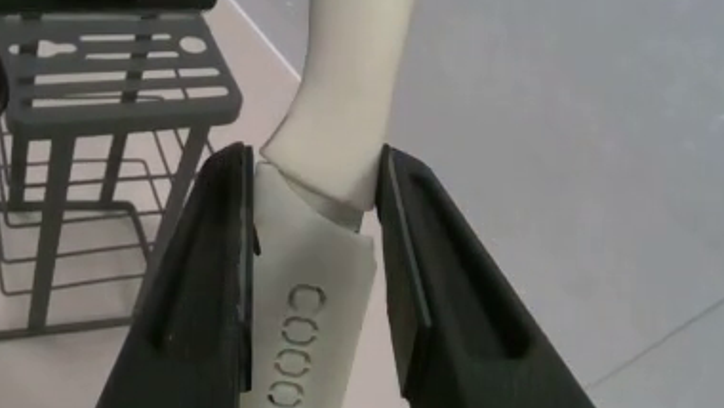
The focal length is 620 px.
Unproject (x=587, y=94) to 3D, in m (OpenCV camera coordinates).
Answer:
(0.180, -0.090, 0.539)

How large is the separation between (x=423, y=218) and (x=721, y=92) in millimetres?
438

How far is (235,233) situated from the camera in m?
0.096

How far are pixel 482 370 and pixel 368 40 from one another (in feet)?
0.193

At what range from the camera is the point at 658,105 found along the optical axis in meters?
0.501

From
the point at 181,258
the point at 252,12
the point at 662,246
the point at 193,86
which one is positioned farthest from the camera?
the point at 252,12

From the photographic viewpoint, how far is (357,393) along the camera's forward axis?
57.6 centimetres

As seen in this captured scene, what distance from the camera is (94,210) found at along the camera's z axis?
544 millimetres

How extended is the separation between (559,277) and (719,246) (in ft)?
0.412

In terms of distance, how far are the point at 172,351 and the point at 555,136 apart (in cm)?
53.2

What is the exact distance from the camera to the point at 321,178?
11.4 centimetres

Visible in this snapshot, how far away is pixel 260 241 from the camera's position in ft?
0.369

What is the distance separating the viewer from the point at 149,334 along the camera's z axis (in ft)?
0.258

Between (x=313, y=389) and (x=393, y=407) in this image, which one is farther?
(x=393, y=407)

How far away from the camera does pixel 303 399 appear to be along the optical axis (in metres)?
0.129

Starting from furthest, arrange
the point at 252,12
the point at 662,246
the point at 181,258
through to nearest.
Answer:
the point at 252,12
the point at 662,246
the point at 181,258

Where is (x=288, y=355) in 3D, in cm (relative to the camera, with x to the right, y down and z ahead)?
(-1.5, 3.0, 12.4)

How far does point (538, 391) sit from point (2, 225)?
0.508 m

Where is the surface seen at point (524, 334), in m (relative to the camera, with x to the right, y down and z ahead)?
(0.021, 0.017, 0.087)

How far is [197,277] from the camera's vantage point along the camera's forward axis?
3.44 inches

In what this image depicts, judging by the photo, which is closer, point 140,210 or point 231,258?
point 231,258

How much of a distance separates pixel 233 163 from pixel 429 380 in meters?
0.050

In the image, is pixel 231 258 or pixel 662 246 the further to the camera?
pixel 662 246
